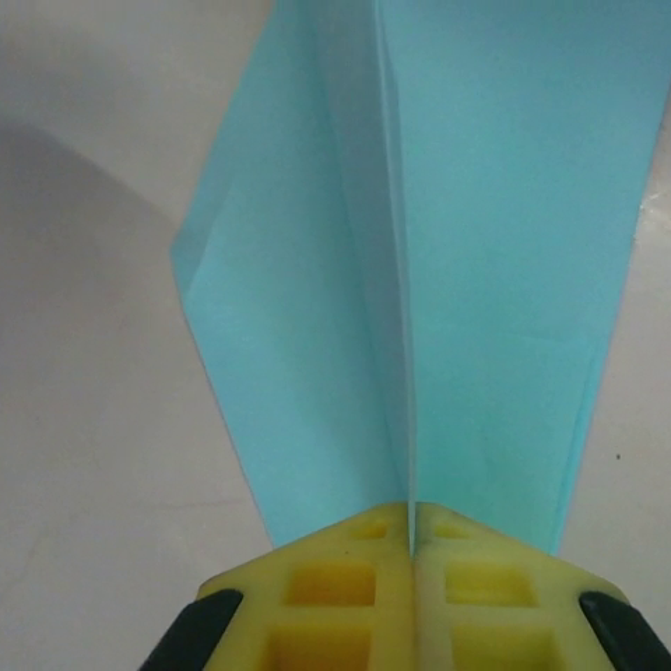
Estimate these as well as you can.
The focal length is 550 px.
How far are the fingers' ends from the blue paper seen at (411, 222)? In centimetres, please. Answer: Approximately 6.1 cm.
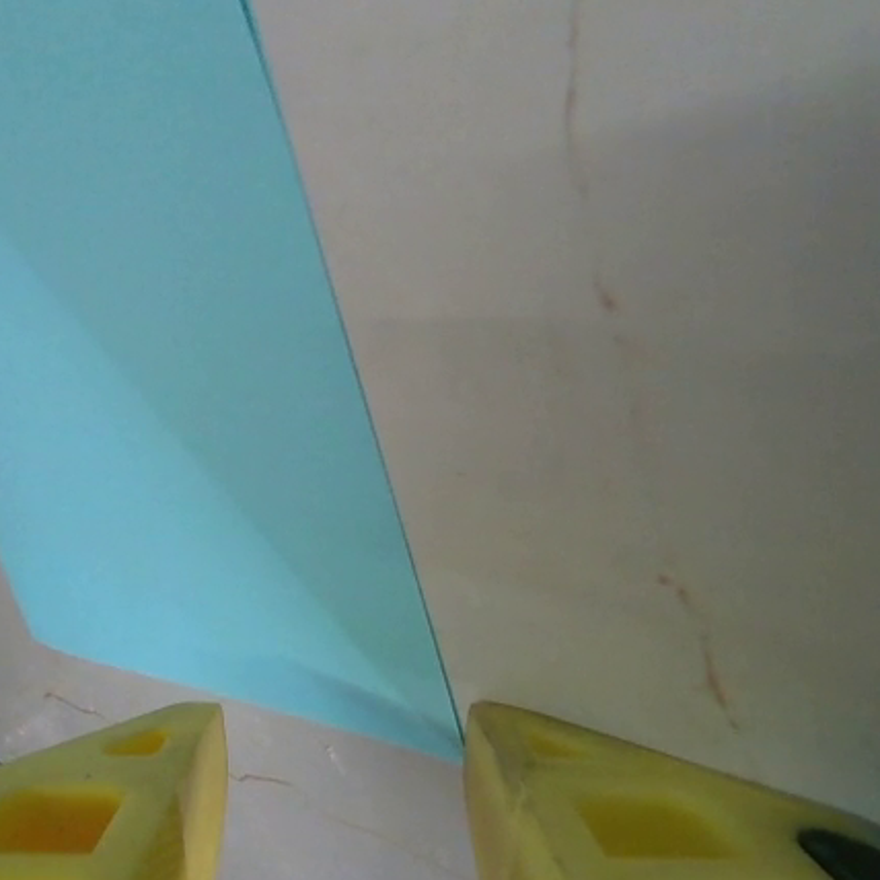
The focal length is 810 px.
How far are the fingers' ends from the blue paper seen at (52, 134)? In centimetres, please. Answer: Approximately 7.8 cm.
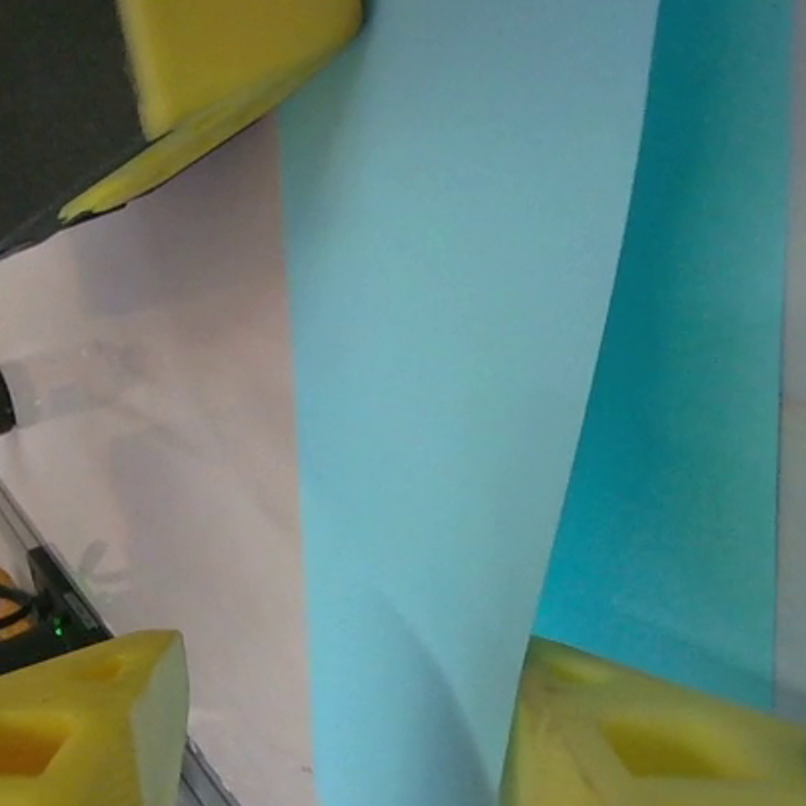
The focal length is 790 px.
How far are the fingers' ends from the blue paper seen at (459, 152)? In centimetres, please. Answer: Approximately 7.5 cm.
